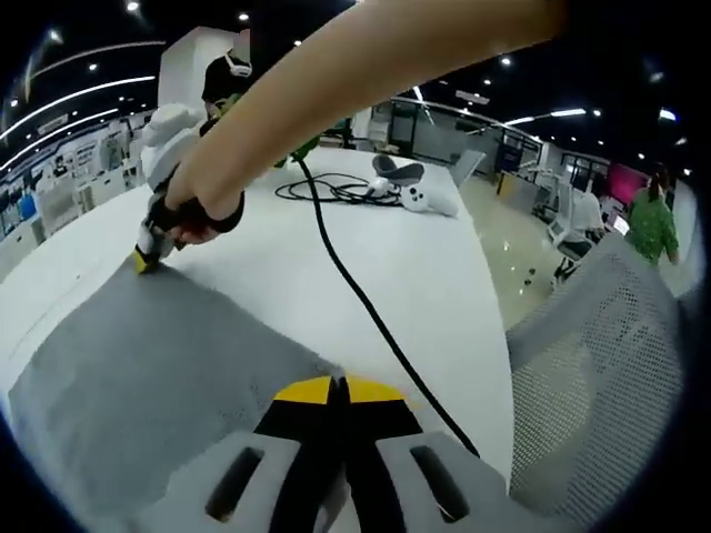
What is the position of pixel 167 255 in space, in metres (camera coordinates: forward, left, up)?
(0.202, 0.198, 0.016)

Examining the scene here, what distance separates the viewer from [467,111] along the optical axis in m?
4.671

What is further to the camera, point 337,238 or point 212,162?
point 337,238

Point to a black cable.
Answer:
(359, 294)

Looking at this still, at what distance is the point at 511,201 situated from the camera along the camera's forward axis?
175.62 inches

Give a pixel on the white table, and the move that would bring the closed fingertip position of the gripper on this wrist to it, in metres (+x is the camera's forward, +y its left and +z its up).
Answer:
[289, 255], offset (0.177, 0.075, 0.069)

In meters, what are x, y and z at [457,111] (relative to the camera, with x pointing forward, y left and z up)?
(4.737, -2.897, 4.229)

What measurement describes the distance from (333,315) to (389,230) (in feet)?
0.758

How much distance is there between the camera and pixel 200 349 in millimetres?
165

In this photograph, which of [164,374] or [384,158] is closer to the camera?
[164,374]

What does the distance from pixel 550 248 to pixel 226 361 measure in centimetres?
426.7

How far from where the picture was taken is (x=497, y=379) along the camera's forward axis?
16.9cm

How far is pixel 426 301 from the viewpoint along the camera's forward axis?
0.835 ft

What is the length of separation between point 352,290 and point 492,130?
7.065 metres

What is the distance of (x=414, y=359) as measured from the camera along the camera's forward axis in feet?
0.616

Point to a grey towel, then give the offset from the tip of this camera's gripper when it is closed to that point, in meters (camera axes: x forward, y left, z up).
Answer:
(167,366), offset (0.017, 0.149, -0.030)

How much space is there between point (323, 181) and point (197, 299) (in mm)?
533

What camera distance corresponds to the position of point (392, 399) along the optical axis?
8.2cm

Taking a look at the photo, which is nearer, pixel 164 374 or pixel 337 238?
pixel 164 374

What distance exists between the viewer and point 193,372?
145 mm

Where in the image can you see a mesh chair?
(606,366)
